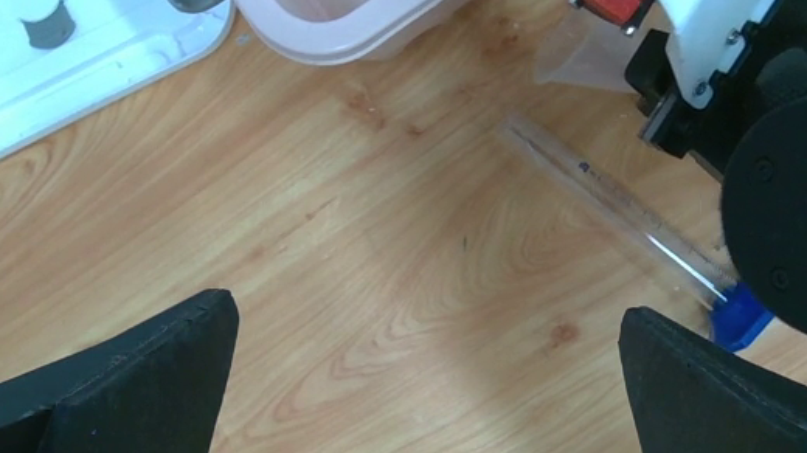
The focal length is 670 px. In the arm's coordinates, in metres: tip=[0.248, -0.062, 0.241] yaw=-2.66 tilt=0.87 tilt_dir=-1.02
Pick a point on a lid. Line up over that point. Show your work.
Lid: pixel (6, 22)
Spot straight below the gripper: (462, 259)
Gap right in the picture: about -0.266 m
Gap up in the picture: about 0.131 m
Picture right, in the arm's axes = (cos(yaw), sin(yaw)) = (cos(-2.66), sin(-2.66)) = (-0.886, -0.463)
Picture up, in the arm's axes = (-sin(yaw), cos(yaw)) = (0.463, -0.886)
Move = gap right * picture right + gap up * picture up = -0.266 * (-0.886, -0.463) + 0.131 * (0.463, -0.886) = (0.296, 0.007) m
New position = tip + move = (0.248, -0.062) + (0.296, 0.007) = (0.544, -0.055) m
Distance to move = sqrt(0.296^2 + 0.007^2) = 0.296 m
Lined up to begin with (within 0.02 m)? 0.296 >= 0.02, so no
